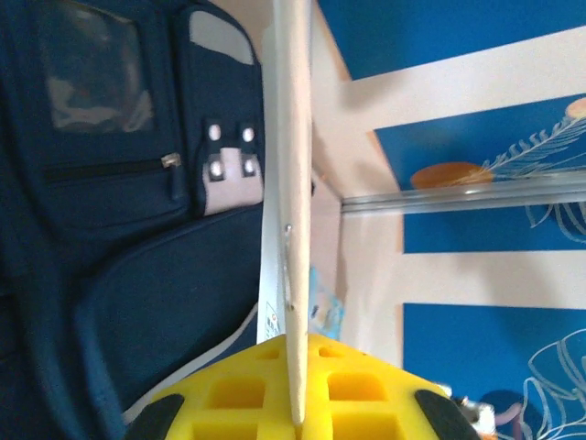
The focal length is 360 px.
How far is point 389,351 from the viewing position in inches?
29.89

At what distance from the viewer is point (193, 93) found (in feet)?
1.00

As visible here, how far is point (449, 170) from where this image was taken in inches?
28.64

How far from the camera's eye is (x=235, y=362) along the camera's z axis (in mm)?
76

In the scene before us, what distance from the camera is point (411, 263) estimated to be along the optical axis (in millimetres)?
804

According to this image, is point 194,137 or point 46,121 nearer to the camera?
point 46,121

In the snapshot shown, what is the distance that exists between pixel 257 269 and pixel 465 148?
1.573 feet

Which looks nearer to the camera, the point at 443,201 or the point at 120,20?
the point at 120,20

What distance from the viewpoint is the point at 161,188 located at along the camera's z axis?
272mm

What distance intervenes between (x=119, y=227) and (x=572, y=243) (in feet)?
2.60

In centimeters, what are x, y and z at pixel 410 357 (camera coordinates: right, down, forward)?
(24.2, 28.3, 73.9)

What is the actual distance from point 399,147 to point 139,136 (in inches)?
20.45

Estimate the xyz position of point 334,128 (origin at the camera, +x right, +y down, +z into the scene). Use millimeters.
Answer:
(73, -160, 635)

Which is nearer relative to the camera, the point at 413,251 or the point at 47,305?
the point at 47,305

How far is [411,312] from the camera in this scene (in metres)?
0.77

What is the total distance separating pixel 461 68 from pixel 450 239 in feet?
1.34

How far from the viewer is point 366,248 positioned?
2.825 feet

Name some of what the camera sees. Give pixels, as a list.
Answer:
- notebook [286,137]
